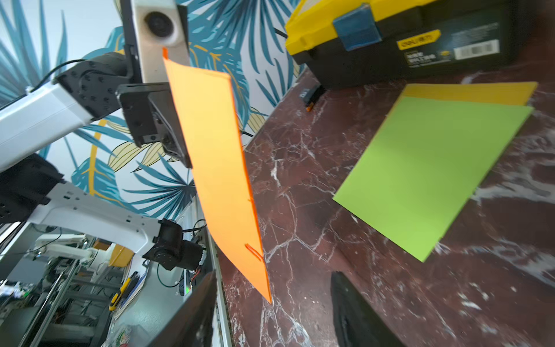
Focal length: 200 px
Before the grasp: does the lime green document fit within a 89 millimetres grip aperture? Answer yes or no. no
